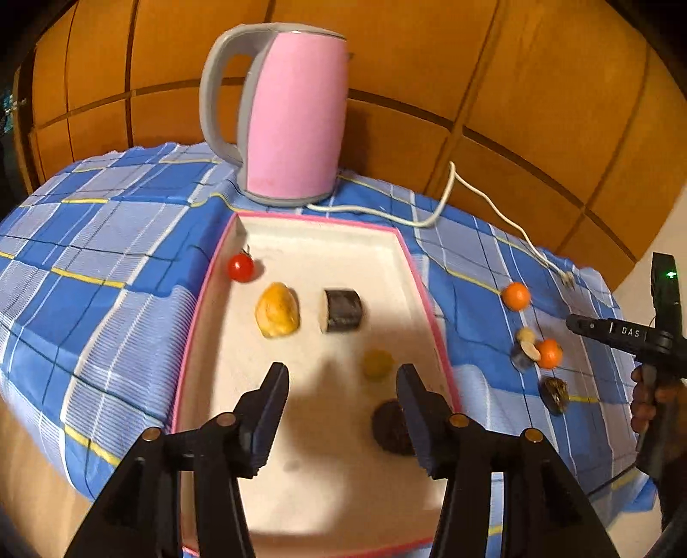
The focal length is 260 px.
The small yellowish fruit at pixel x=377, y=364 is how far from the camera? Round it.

Approximately 0.19 m

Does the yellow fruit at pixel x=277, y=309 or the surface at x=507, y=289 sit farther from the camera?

The surface at x=507, y=289

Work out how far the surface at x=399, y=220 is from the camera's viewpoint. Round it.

Approximately 0.36 m

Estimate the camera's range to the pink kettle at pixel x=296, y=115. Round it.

Approximately 0.24 m

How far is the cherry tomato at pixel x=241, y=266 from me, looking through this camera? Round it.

Approximately 0.22 m

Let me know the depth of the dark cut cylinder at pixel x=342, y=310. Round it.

Approximately 0.19 m

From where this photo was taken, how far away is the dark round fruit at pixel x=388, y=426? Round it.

Approximately 0.15 m

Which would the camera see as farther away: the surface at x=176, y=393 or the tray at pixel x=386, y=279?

The tray at pixel x=386, y=279

